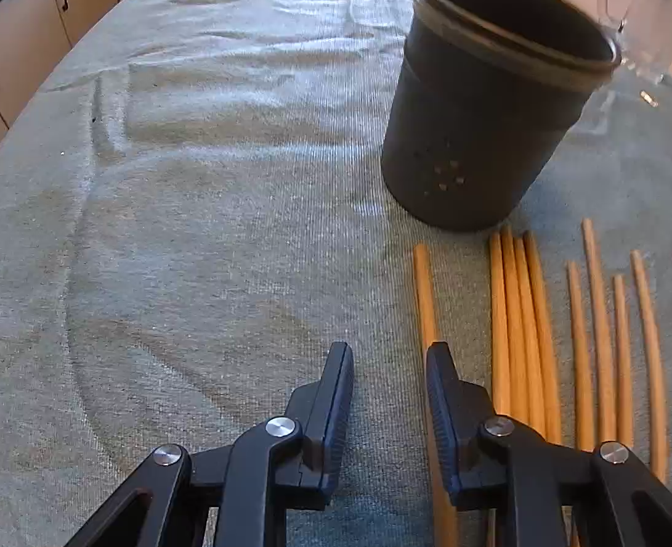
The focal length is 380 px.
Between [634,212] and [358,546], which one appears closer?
[358,546]

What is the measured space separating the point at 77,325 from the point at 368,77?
0.738 feet

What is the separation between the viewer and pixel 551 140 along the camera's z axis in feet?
0.398

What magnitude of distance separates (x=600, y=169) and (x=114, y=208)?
0.972ft

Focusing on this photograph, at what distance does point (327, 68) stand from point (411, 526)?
0.263 meters

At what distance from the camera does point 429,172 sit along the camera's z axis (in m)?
0.148

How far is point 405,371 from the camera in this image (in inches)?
5.62

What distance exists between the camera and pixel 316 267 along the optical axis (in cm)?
16.3

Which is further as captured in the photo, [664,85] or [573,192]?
[664,85]

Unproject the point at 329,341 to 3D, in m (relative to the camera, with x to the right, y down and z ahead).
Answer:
(-0.003, 0.027, 0.148)

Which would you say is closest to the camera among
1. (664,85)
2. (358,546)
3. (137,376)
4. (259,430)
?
(259,430)

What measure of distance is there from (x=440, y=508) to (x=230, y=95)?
9.66 inches

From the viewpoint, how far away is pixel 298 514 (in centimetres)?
11.7

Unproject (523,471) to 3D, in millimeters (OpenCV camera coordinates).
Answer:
(35, 40, 61)

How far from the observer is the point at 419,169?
0.500 ft

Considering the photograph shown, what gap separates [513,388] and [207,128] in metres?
0.208

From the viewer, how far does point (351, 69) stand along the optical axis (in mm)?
233

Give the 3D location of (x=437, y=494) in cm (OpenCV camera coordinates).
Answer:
(3.5, 8.2, 11.9)

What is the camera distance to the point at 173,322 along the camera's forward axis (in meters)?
0.149

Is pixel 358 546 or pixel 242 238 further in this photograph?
pixel 242 238

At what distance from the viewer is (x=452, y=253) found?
16.8cm

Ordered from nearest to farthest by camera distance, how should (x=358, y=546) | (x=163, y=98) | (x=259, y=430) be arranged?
(x=259, y=430), (x=358, y=546), (x=163, y=98)

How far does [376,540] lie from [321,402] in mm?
69
